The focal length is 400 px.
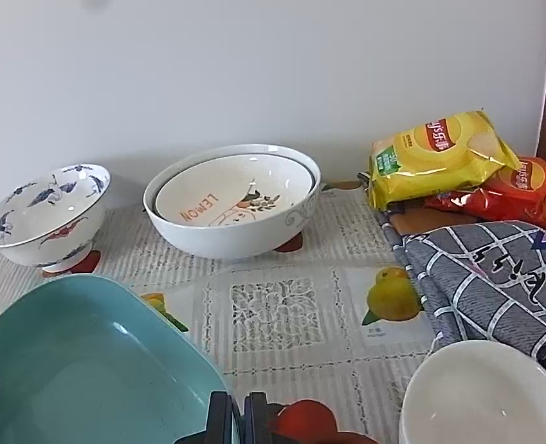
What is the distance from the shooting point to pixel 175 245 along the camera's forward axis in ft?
1.314

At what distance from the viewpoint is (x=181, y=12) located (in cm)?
44.5

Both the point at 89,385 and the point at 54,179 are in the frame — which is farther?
the point at 54,179

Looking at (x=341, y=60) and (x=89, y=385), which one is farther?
(x=341, y=60)

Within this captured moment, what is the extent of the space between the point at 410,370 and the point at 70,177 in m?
0.484

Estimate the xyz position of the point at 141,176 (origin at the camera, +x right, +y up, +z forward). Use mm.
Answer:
(-185, 70, 548)

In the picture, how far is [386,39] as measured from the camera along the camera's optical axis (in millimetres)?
485

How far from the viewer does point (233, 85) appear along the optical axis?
1.648 ft

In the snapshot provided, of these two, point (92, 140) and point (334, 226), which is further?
point (92, 140)

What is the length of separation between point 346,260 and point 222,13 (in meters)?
0.337

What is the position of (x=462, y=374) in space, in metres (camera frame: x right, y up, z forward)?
(0.134, -0.098, 0.238)

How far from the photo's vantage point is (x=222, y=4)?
446mm

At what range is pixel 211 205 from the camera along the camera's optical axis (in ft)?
1.643

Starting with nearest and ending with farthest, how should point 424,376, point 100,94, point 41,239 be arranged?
point 424,376
point 41,239
point 100,94

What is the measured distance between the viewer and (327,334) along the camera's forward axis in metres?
0.332

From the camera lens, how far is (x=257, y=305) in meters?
0.366

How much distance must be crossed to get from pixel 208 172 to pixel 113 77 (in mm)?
184

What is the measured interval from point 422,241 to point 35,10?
0.542 meters

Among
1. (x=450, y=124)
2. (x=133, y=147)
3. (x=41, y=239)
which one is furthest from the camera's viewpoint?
(x=133, y=147)

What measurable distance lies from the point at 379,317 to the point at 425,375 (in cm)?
11.8

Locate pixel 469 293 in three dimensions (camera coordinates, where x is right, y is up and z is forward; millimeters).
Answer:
(157, -50, 283)

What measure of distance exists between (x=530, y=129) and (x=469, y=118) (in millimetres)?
242

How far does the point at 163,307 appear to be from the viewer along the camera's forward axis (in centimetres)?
36.2
